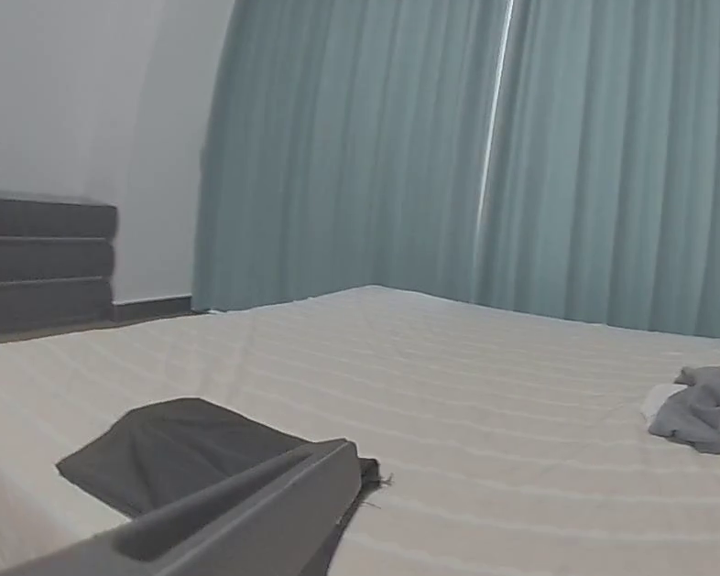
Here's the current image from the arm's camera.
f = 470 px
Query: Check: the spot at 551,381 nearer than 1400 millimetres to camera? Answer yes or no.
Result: yes
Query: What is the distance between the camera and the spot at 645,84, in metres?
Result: 1.566 metres
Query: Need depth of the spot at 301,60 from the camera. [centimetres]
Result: 241.7 centimetres
